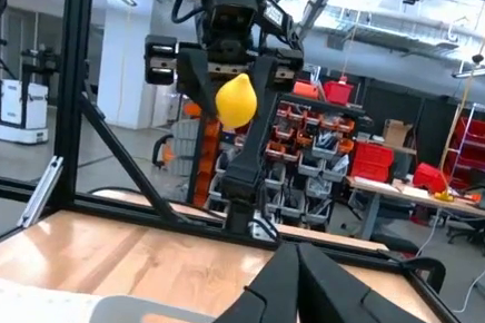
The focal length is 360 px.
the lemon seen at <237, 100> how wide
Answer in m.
0.042 metres
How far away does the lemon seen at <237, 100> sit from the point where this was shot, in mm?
359 millimetres
